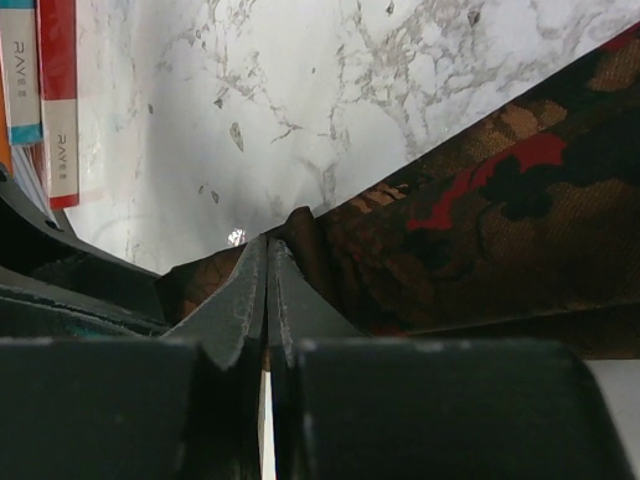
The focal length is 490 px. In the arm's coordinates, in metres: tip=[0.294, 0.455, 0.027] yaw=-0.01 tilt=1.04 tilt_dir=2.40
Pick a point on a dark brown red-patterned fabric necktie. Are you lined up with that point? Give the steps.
Dark brown red-patterned fabric necktie: at (530, 226)
Where the gripper would land, going straight down: (307, 239)
Gap right in the picture ≈ 0.074 m
Gap up in the picture ≈ 0.027 m
Picture right, in the arm's axes = (cos(yaw), sin(yaw)) = (cos(-0.01), sin(-0.01)) = (1.000, -0.010)
Picture up, in the arm's axes = (-sin(yaw), cos(yaw)) = (0.010, 1.000)
Move = gap right × picture right + gap up × picture up = 0.074 × (1.000, -0.010) + 0.027 × (0.010, 1.000) = (0.074, 0.026) m
Goal = tip + move = (0.294, 0.455) + (0.074, 0.026) = (0.368, 0.481) m
Distance to move = √(0.074² + 0.026²) = 0.078 m
Lined up (within 0.02 m)? 0.078 ≥ 0.02, so no
